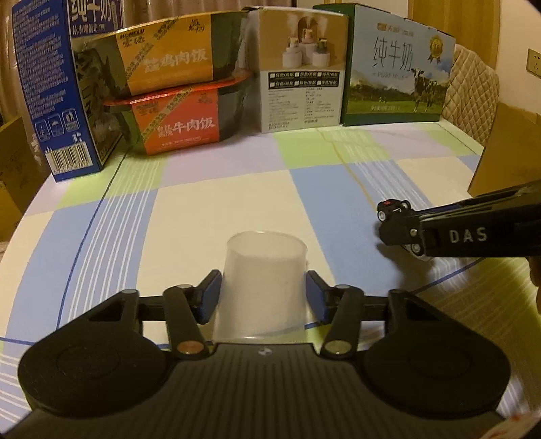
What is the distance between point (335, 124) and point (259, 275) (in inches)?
12.42

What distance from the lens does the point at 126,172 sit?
286 millimetres

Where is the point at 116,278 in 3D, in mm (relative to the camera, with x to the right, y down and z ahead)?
(-119, 52, 173)

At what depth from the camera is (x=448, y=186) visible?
0.258m

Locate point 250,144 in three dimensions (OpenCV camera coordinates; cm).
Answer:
(-1.9, -9.2, 32.4)

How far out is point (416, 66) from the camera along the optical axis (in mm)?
326

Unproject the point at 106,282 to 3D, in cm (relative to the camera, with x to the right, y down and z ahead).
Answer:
(-12.7, 5.5, 16.9)

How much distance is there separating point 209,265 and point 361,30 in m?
0.359

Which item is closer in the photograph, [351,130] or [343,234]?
[343,234]

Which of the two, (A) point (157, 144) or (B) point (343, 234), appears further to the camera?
(A) point (157, 144)

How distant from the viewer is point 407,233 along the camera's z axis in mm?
149

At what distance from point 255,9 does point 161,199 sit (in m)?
0.258

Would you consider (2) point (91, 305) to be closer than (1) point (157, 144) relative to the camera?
Yes

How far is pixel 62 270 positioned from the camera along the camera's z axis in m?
0.172

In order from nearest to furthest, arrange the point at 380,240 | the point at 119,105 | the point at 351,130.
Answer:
the point at 380,240
the point at 119,105
the point at 351,130

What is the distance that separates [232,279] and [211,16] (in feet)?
0.817

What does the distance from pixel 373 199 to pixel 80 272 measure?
0.286 m

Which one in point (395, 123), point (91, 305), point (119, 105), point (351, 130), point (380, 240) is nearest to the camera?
point (91, 305)

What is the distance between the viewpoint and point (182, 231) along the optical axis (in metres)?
0.211

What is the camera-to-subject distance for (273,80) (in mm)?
301

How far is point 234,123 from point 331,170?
0.490 feet

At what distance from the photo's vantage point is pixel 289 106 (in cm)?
33.2

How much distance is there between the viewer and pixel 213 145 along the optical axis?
1.057 ft
